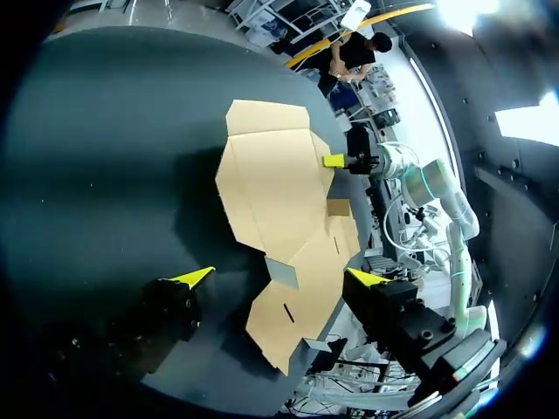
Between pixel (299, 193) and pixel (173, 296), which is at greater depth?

pixel (299, 193)

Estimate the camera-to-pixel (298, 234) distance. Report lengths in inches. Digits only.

11.0

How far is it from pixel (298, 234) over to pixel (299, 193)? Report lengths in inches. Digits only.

2.5

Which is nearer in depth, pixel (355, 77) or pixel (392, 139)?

pixel (355, 77)

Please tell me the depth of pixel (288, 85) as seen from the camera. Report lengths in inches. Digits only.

17.4

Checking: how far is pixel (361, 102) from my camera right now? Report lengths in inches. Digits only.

135.6

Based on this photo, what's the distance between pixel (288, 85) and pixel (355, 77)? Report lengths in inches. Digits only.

54.0

